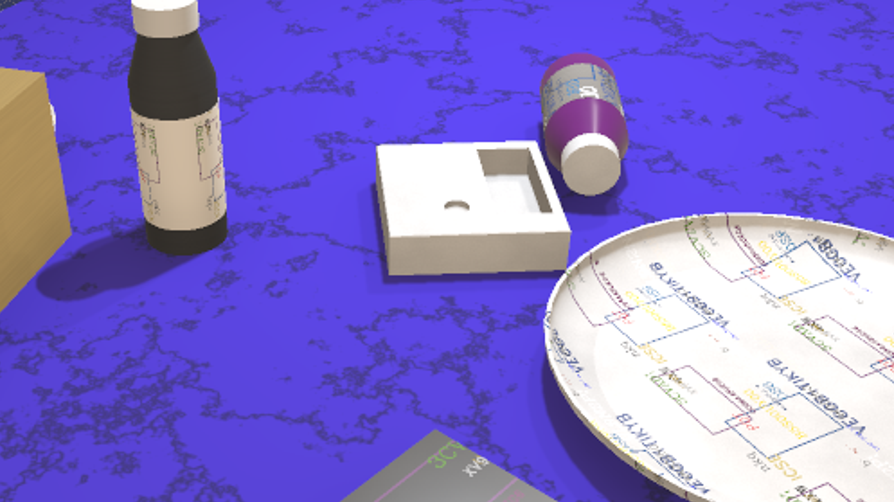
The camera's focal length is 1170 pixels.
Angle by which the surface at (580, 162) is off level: 89°
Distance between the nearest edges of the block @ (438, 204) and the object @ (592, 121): 0.5 centimeters
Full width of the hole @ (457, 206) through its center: 1.3 centimeters
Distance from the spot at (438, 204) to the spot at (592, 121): 10.3 centimeters
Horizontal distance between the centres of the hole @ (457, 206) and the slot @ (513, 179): 4.1 centimeters
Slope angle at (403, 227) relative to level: 2°
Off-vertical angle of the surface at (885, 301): 89°
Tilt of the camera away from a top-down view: 57°
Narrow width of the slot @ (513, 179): 2.9 centimeters
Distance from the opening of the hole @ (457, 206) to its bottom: 0.3 centimeters
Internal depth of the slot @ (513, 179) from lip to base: 1.5 centimeters
